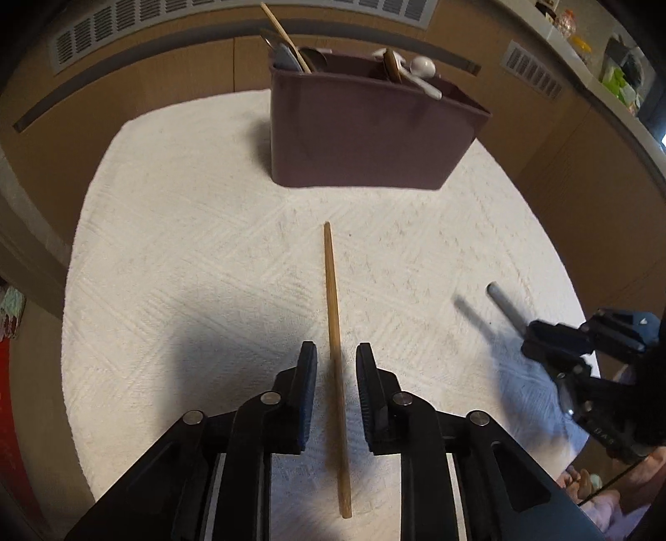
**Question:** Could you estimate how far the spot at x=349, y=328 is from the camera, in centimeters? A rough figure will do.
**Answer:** 16

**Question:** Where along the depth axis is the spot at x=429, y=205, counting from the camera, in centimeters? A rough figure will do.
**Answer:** 23

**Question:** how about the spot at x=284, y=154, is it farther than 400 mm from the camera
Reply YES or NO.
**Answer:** NO

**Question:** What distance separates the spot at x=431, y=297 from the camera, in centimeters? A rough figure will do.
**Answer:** 19

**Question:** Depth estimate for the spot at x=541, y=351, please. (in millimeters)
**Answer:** 131

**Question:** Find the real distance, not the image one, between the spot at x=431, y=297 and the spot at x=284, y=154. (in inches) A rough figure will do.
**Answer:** 6

